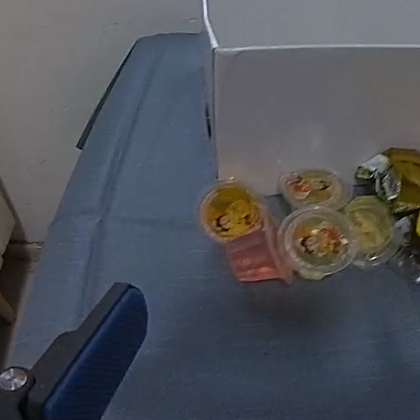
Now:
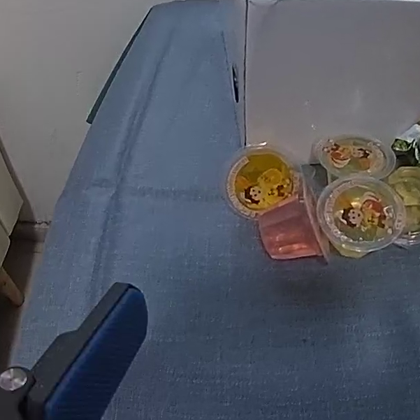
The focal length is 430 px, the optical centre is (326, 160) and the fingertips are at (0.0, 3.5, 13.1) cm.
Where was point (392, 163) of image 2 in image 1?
[349, 194]
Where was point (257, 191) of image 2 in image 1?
[226, 220]
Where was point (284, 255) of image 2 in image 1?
[250, 278]
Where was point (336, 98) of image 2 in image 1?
[300, 135]
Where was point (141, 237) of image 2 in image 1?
[123, 261]
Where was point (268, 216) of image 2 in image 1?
[236, 243]
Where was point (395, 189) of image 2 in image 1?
[352, 216]
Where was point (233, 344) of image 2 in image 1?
[203, 356]
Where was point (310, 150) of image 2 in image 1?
[276, 182]
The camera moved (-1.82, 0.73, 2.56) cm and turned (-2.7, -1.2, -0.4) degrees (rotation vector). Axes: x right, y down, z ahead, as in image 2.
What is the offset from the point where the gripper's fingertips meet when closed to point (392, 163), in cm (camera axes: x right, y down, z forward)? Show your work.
In image 1: (349, 194)
Lens distortion: small
Corrected for the turn = (349, 194) rotated by (2.7, 1.2, 0.4) degrees = (358, 174)
Shift in x = 358 - 392 = -34 px
Pixels from centre = 358 - 326 = 32 px
Depth = (focal length * move right - pixels from centre * move ahead) / shift = (430 * (-1.82) - 32 * 2.56) / (-34) = (-782.6 - 81.92) / (-34) = -864.52 / (-34) = 25.4 cm
Right of the camera = (x - centre x) * depth / focal length = (392 - 326) * 25.4 / 430 = 3.9 cm
Down from the camera = (y - centre y) * depth / focal length = (163 - 160) * 25.4 / 430 = 0.2 cm
From the fingertips = (right, down, depth) - fingertips = (3.9, 0.2, 25.4) - (0.0, 3.5, 13.1) = (3.9, -3.3, 12.3) cm
Would the fingertips close on that exact spot? no
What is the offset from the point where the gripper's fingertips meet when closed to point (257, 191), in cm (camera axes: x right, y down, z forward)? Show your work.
In image 1: (226, 220)
Lens distortion: too large to triangulate
Depth by eye: about 24.3 cm
Right of the camera = (x - centre x) * depth / focal length = (257 - 326) * 24.3 / 430 = -3.9 cm
Down from the camera = (y - centre y) * depth / focal length = (191 - 160) * 24.3 / 430 = 1.8 cm
From the fingertips = (right, down, depth) - fingertips = (-3.9, 1.8, 24.3) - (0.0, 3.5, 13.1) = (-3.9, -1.7, 11.2) cm
Would the fingertips close on that exact spot? no
